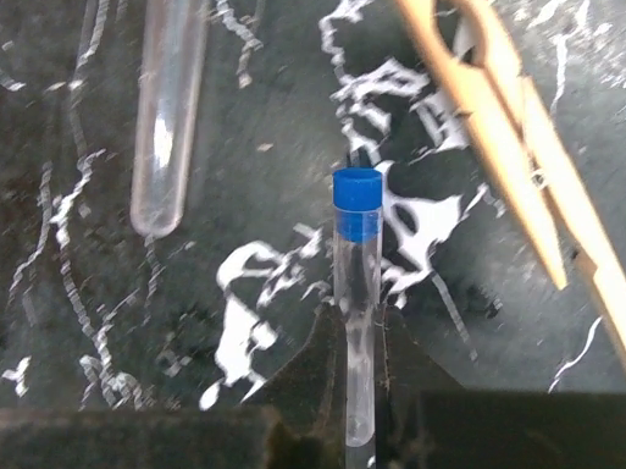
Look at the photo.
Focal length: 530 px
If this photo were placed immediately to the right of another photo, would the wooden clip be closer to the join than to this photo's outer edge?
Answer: no
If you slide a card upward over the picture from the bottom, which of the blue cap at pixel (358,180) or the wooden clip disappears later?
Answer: the wooden clip
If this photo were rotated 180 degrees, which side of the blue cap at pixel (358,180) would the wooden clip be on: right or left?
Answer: left
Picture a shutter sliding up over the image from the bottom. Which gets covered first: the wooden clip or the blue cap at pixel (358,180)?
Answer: the blue cap
